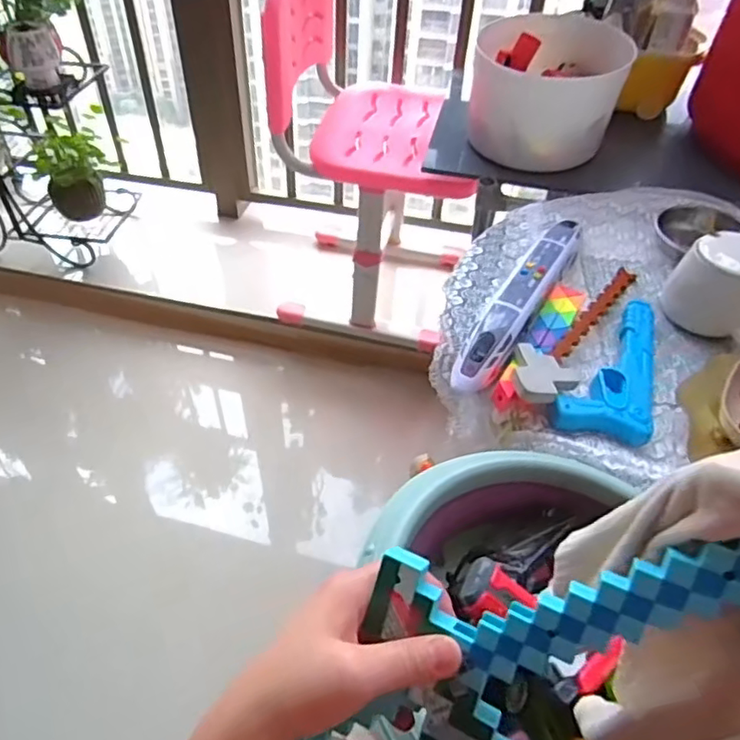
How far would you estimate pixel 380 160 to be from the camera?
3.609ft

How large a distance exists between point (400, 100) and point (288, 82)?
30.0 centimetres

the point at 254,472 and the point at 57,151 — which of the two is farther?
the point at 254,472

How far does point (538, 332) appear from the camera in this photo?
0.687 meters

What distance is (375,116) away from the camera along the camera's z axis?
1222 mm

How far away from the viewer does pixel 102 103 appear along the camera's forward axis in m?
1.536

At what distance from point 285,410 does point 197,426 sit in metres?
0.393

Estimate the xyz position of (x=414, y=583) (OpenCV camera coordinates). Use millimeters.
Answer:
(22, 110, 327)

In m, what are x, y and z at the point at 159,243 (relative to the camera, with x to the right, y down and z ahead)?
(-0.663, -0.398, 1.824)

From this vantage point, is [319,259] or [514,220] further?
[319,259]

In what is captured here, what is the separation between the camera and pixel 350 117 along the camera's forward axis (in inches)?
47.33

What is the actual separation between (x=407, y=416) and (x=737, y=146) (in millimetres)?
1487

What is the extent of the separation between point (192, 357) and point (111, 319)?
47.3 cm

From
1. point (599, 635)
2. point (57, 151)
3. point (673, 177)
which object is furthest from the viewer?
point (57, 151)

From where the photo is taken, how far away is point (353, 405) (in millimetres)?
2428

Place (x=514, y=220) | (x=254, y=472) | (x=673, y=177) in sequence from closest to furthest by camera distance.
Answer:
(x=514, y=220) < (x=673, y=177) < (x=254, y=472)

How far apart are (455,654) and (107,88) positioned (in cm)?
165.8

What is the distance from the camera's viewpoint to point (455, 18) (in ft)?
3.901

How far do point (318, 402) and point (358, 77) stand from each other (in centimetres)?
140.1

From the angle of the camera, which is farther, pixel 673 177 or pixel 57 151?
pixel 57 151

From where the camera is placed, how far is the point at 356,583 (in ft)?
1.101

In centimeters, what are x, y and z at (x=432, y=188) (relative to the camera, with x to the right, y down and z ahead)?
(10.5, -31.3, 102.9)

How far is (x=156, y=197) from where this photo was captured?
1692 millimetres
